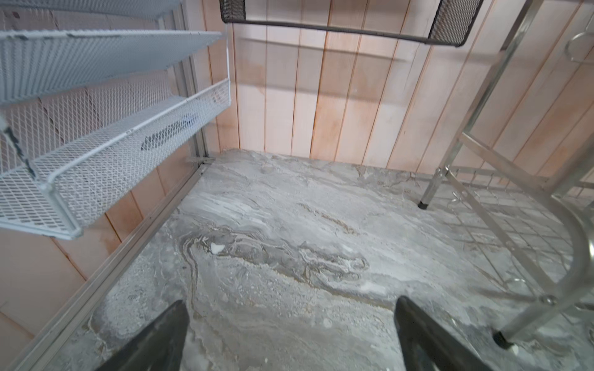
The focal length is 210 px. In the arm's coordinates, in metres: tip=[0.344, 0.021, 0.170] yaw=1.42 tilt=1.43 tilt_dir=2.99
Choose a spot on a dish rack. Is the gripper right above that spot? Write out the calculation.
Dish rack: pixel (71, 166)
Going straight down, the gripper lands: below the image
Error right in the image ≈ -0.147 m
Error up in the image ≈ 0.071 m
Image right, in the arm's axes = (cos(yaw), sin(yaw)) = (cos(1.42), sin(1.42)) = (0.150, 0.989)
Image up, in the arm's axes = (-sin(yaw), cos(yaw)) = (-0.989, 0.150)
Move = error right × image right + error up × image up = -0.147 × (0.150, 0.989) + 0.071 × (-0.989, 0.150) = (-0.092, -0.135) m
Goal = tip + move = (0.344, 0.021) + (-0.092, -0.135) = (0.252, -0.114) m
Length of the move = √((-0.092)² + (-0.135)²) = 0.163 m
Lined up (within 0.02 m)? 0.163 ≥ 0.02, so no
